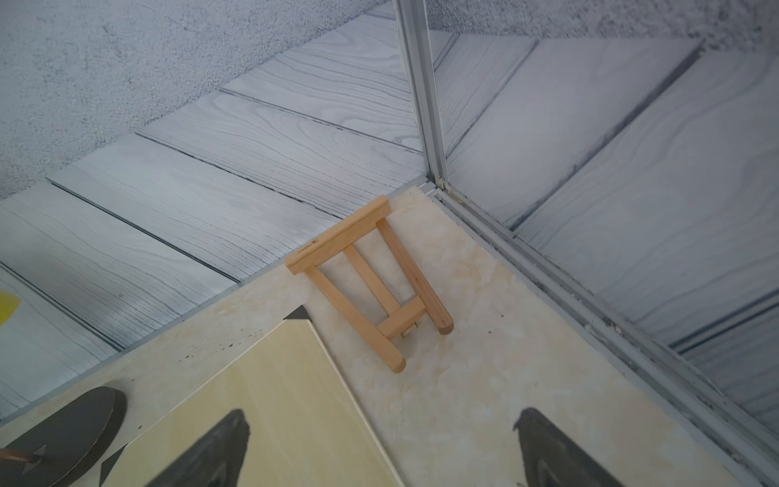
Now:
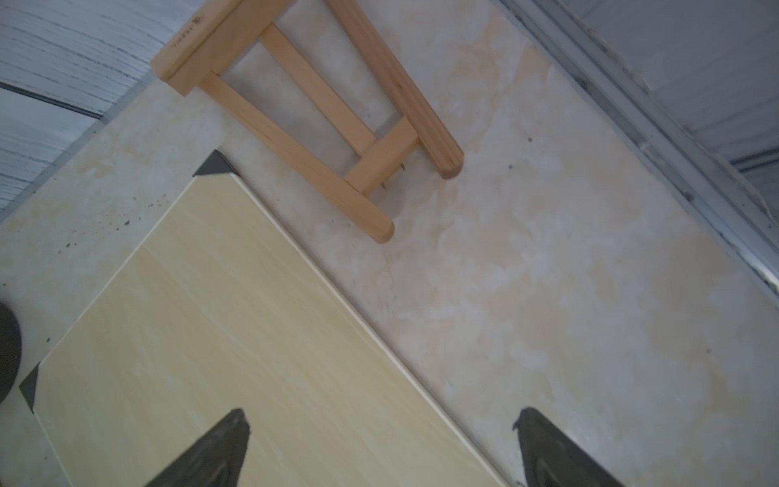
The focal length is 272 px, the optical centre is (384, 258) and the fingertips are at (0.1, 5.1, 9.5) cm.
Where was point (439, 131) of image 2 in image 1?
[437, 304]
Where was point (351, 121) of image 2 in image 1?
[387, 296]
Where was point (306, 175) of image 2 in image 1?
[353, 323]
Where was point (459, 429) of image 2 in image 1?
out of view
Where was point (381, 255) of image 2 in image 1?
[396, 386]
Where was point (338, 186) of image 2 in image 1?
[372, 332]
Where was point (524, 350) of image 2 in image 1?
[507, 483]
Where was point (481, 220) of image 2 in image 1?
[470, 367]
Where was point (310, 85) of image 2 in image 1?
[366, 274]
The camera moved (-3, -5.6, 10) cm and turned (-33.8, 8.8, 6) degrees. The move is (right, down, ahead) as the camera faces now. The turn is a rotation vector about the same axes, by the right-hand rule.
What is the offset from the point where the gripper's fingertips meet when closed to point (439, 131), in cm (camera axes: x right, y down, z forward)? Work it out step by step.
Same point in image 1: (437, 304)
Lens distortion: small
Without the rotation = (437, 304) rotated by (33.8, -8.8, -6) degrees = (392, 132)
Parallax in x = 392 − 439 = -47 px
Pixels from centre = 392 − 384 = 8 px
Depth = (focal length × move right − pixels from centre × move ahead) ÷ parallax = (272 × (-3) − 8 × 10) ÷ (-47) = (-816 − 80) ÷ (-47) = -896 ÷ (-47) = 19.1 cm
Right of the camera ≈ 3.8 cm
Down from the camera ≈ -8.3 cm
Offset = (right, down, depth) − fingertips = (3.8, -8.3, 19.1) − (0.1, 5.1, 9.5) = (3.7, -13.4, 9.6) cm
Between the fingers? no
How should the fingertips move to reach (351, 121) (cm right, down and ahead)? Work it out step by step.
Same point in image 1: (387, 296)
Lens distortion: small, but non-square pixels can throw off triangulation
Depth ≈ 22.4 cm
Right of the camera ≈ -2.8 cm
Down from the camera ≈ -10.5 cm
Offset = (right, down, depth) − fingertips = (-2.8, -10.5, 22.4) − (0.1, 5.1, 9.5) = (-2.9, -15.6, 12.9) cm
Between the fingers? no
